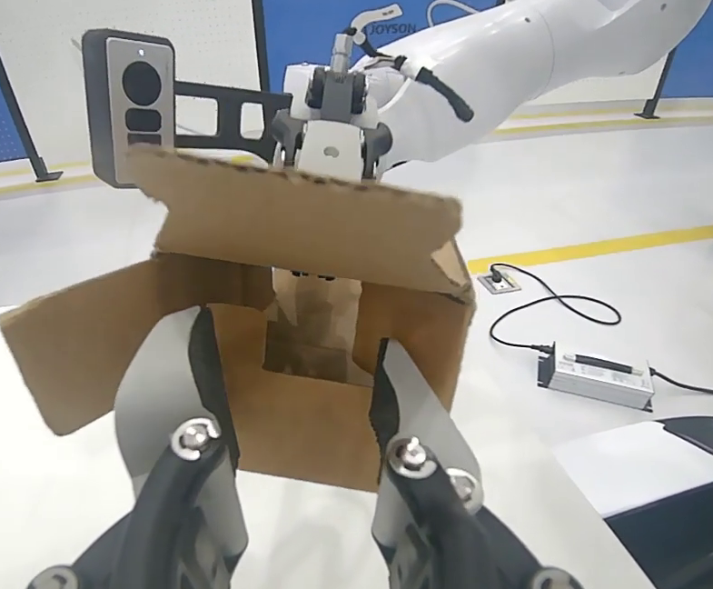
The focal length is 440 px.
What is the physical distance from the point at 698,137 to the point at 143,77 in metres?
3.953

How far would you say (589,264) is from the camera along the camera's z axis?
72.79 inches

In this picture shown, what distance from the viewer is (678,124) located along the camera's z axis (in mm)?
3434

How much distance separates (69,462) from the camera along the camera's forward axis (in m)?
0.316

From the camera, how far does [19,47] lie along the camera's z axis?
225.6cm

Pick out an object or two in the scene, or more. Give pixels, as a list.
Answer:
- carton (307, 237)

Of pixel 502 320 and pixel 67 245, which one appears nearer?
pixel 502 320

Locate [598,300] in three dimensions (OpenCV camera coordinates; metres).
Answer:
(0.863, 0.024, 1.644)

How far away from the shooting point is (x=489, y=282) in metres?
1.723

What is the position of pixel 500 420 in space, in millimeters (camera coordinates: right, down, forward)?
(129, 113, 394)

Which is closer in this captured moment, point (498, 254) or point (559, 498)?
point (559, 498)

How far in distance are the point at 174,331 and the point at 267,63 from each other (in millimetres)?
3007

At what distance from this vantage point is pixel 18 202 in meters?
2.342

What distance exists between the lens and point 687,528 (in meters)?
0.588

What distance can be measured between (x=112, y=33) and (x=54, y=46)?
291.6 centimetres

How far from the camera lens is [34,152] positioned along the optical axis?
2530 millimetres

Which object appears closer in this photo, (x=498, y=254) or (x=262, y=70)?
(x=498, y=254)

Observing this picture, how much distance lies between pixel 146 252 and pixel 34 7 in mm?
1559
